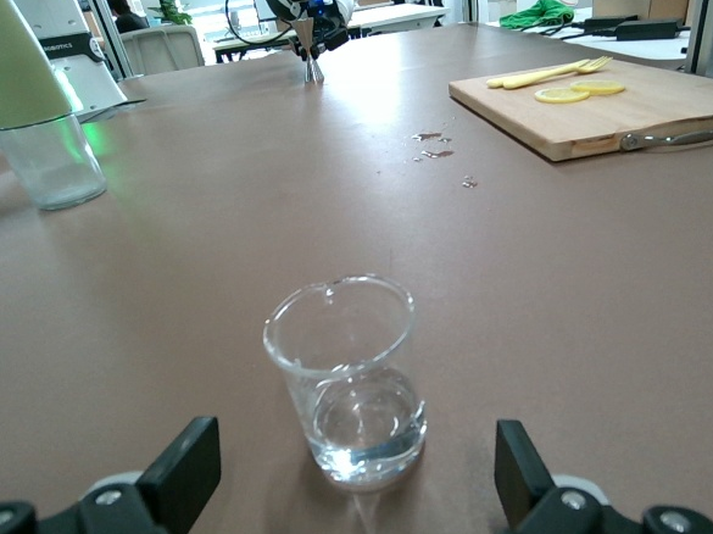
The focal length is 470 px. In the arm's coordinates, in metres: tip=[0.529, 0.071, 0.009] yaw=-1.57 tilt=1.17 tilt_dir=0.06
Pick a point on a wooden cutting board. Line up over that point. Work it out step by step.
Wooden cutting board: pixel (664, 103)
Going straight down, the gripper lands at: (362, 429)
Error right in the image ≈ 0.280 m
Error up in the image ≈ 0.349 m
Image right, in the arm's axes = (cos(yaw), sin(yaw)) = (cos(-1.57), sin(-1.57)) = (0.001, -1.000)
Image up, in the arm's axes = (-sin(yaw), cos(yaw)) = (1.000, 0.001)
Move = error right × image right + error up × image up = 0.280 × (0.001, -1.000) + 0.349 × (1.000, 0.001) = (0.349, -0.280) m
New position = tip + move = (0.529, 0.071) + (0.349, -0.280) = (0.878, -0.209) m
Distance to move = √(0.349² + (-0.280)²) = 0.447 m
Lined up to begin with (within 0.02 m)? 0.447 ≥ 0.02, so no
